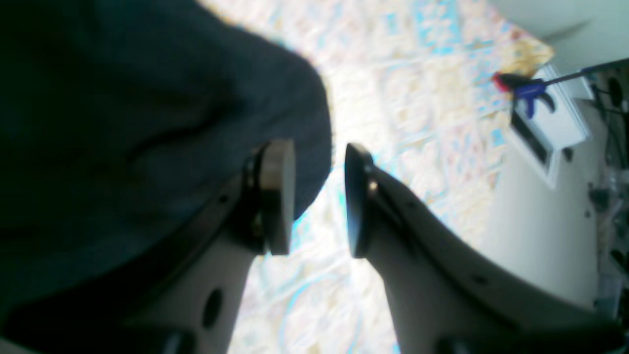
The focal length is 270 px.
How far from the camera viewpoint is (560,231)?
554 mm

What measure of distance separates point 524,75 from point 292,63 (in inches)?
16.51

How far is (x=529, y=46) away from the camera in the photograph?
0.465 meters

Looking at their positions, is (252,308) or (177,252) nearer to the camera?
(177,252)

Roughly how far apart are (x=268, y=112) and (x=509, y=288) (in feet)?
0.674

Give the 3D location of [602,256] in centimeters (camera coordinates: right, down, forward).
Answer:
(76.8, 21.2, 70.6)

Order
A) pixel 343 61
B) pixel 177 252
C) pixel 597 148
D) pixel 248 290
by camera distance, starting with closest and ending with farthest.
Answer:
pixel 177 252
pixel 248 290
pixel 343 61
pixel 597 148

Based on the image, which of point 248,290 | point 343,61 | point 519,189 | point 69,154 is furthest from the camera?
point 519,189

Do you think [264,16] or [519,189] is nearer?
[264,16]

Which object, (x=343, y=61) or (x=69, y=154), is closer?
(x=69, y=154)

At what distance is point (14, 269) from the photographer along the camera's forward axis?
5.69 inches

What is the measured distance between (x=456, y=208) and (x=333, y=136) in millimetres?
212

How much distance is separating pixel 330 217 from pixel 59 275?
192 millimetres

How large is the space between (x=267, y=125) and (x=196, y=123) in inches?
2.15

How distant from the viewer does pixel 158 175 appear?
0.602 feet

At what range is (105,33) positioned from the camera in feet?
0.555

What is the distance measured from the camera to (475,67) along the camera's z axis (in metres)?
0.401

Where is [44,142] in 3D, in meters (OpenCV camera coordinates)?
(-0.157, -0.020, 0.155)

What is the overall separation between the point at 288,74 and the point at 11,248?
214mm

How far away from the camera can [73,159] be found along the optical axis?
0.161m

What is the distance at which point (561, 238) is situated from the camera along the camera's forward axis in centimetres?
55.6

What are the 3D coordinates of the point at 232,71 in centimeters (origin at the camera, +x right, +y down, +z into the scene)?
(-6.4, -8.3, 21.1)

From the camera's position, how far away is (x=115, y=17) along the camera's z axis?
171mm
